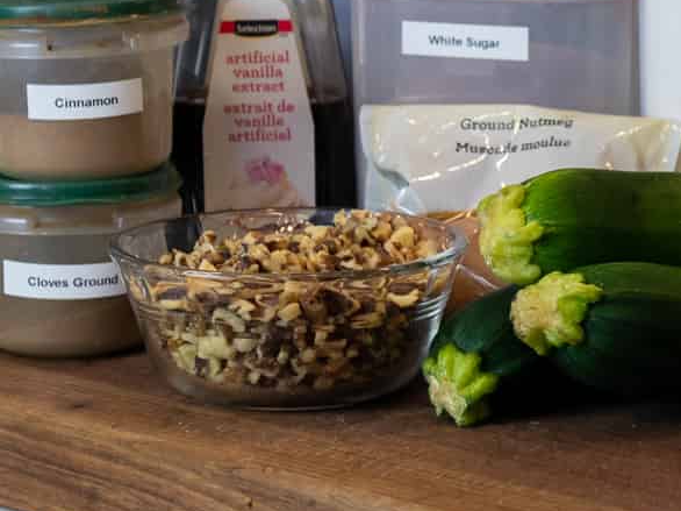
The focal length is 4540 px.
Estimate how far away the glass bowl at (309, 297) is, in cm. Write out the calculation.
Edge pixels: (117, 266), (463, 251)
Real span ≈ 11.1 cm
Span in the image = √((463 − 117)² + (266 − 251)²) = 346 px
Distance = focal length × real span ÷ span in the image = 4540 × 11.1 ÷ 346 = 145.6 cm
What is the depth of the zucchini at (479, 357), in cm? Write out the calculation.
Edge pixels: (516, 292), (426, 391)
Real span ≈ 4.2 cm
Span in the image = √((516 − 426)² + (391 − 292)²) = 134 px
Distance = focal length × real span ÷ span in the image = 4540 × 4.2 ÷ 134 = 142.3 cm
